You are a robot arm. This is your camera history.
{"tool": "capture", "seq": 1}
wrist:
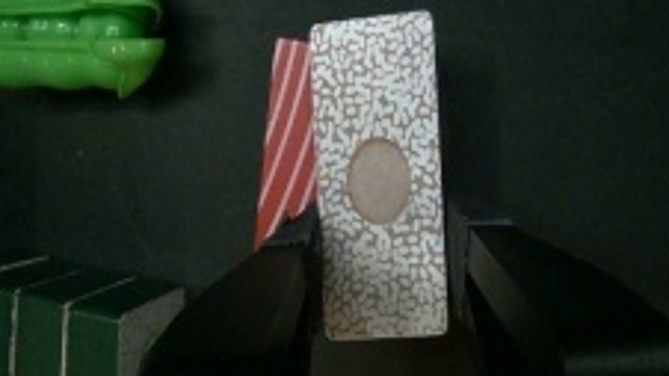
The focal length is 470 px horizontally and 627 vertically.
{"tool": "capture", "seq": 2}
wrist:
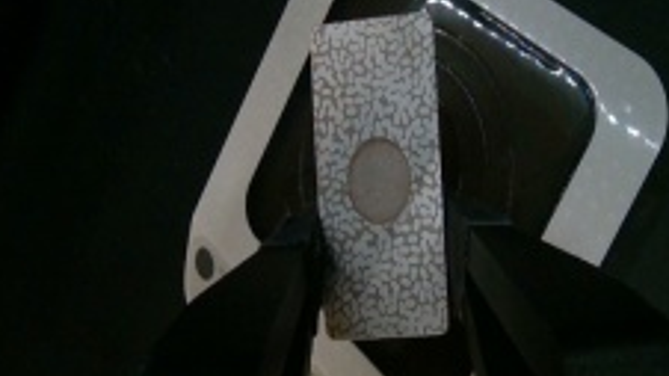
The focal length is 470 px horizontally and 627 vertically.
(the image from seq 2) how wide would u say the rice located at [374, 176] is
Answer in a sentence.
A grasp on the rice located at [374, 176] requires a jaw opening of about 3.5 cm.
